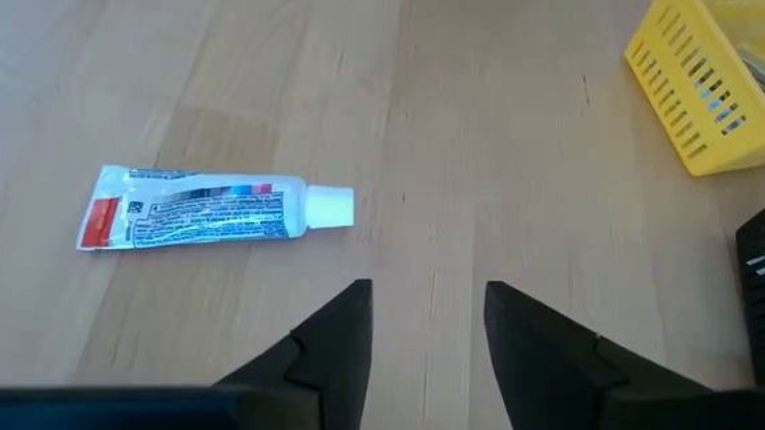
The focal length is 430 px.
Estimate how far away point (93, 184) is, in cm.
17.0
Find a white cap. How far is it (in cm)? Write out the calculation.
Location: (329, 200)
Opposite edges: (306, 207), (353, 207)
Apparent span = 353 - 306 = 47 px
Actual span ≈ 1.9 cm
Distance from the camera = focal length * actual span / apparent span = 430 * 1.9 / 47 = 17.4 cm
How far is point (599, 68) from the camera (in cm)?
26.1
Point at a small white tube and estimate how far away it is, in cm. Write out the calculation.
Location: (157, 208)
Opposite edges: (88, 207), (353, 207)
Apparent span = 353 - 88 = 265 px
Actual span ≈ 10.1 cm
Distance from the camera = focal length * actual span / apparent span = 430 * 10.1 / 265 = 16.4 cm
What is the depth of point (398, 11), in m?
0.244
